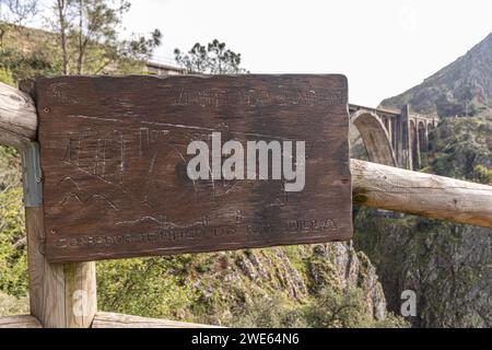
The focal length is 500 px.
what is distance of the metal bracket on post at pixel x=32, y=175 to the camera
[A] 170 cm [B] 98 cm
[B] 98 cm
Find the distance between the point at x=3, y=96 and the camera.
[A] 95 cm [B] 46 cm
[A] 95 cm
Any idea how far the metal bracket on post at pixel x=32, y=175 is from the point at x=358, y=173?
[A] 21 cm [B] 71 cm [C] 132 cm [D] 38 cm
[B] 71 cm
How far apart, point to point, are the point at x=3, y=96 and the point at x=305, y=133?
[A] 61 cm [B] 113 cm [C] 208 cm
[A] 61 cm
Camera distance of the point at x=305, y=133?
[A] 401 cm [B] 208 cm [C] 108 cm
[C] 108 cm
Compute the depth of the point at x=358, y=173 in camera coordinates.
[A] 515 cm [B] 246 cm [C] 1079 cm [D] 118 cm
[D] 118 cm
